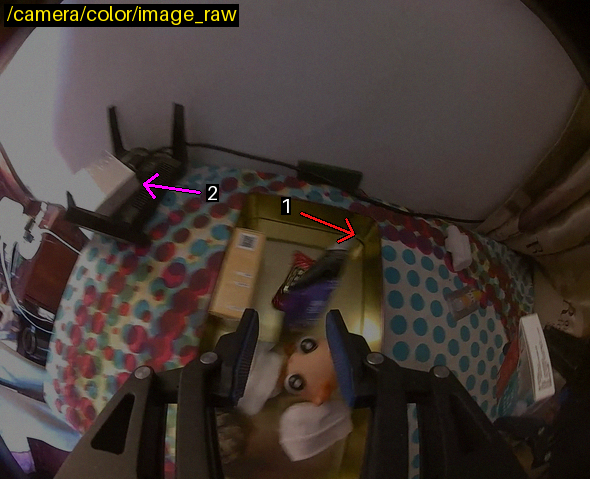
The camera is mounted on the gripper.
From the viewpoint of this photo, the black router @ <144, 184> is 25.3 centimetres away.
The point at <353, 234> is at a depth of 27.5 centimetres.
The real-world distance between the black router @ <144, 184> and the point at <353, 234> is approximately 29.0 centimetres.
